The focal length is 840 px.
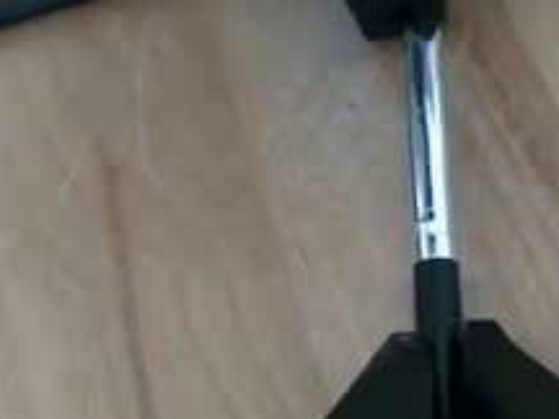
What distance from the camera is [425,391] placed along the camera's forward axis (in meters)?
0.09

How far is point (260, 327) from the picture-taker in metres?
0.13

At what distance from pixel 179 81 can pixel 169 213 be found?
0.02 m

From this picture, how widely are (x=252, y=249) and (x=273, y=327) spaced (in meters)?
0.01

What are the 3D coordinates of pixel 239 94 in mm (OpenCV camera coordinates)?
(-6, -19, 142)

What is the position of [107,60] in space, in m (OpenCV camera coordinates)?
(-0.030, -0.026, 0.152)

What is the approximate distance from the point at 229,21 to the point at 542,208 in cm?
6.4

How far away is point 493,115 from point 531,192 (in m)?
0.01

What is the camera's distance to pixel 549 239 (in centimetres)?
11.3

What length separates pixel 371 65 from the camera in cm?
13.6

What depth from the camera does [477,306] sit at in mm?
113

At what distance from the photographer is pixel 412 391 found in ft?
0.28

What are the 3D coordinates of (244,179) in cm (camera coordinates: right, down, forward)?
(-0.5, -0.5, 13.6)

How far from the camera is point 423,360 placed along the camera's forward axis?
0.09 meters

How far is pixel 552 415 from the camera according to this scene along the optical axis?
0.08m

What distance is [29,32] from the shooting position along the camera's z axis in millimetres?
160
